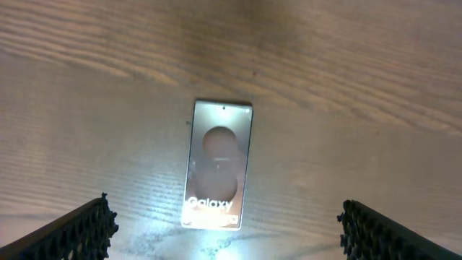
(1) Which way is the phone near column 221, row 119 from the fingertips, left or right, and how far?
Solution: Maybe 1.4 cm left.
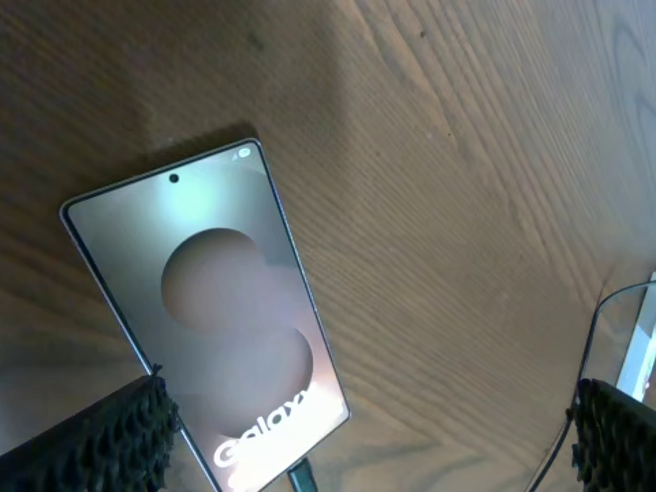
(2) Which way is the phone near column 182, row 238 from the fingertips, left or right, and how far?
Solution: Maybe 7.8 cm left.
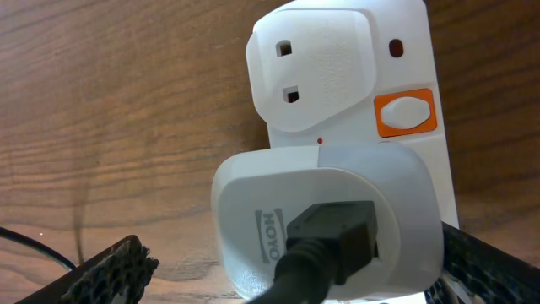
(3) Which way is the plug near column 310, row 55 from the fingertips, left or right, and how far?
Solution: Maybe 1.6 cm right.
